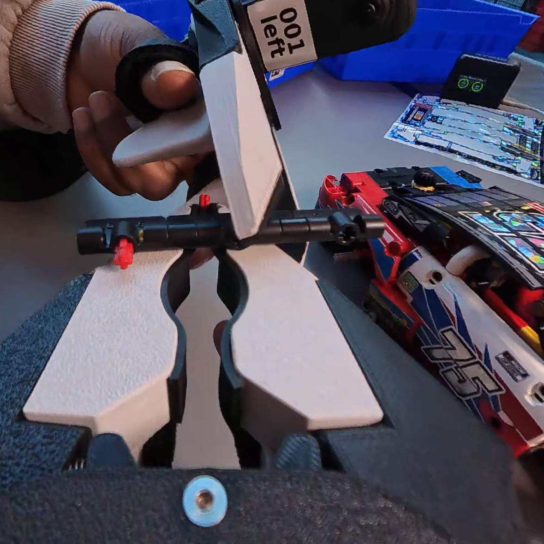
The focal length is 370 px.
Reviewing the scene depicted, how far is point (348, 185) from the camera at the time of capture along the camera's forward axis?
10.49 inches

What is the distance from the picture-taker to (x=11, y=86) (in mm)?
196

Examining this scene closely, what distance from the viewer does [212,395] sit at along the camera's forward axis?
18.6 centimetres

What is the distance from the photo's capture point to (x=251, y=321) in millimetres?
84

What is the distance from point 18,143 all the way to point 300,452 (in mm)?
316

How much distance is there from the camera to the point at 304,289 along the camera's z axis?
95mm

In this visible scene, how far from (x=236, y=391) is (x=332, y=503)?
2.6cm

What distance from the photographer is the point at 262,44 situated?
20.5cm

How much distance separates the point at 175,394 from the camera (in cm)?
7.2

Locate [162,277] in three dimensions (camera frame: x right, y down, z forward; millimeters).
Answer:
(-29, 1, 92)

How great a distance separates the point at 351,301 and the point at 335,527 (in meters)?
0.20

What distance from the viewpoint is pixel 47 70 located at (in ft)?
0.60

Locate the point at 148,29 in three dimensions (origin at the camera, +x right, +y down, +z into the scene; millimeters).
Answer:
(-62, -120, 166)

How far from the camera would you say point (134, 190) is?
0.19m

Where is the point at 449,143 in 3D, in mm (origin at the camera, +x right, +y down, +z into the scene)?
(193, -149, 454)
